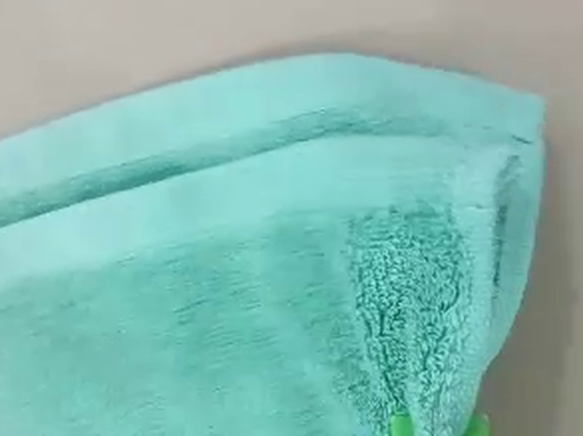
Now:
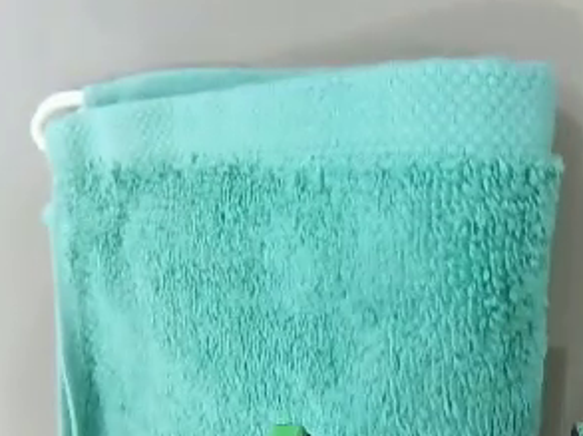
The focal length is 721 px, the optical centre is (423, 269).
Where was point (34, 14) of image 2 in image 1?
out of view
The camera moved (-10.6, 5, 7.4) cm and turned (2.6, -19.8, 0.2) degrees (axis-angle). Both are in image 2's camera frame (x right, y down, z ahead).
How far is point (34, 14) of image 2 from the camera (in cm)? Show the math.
In image 1: out of view, so can't triangulate
Estimated depth ~ 24.3 cm
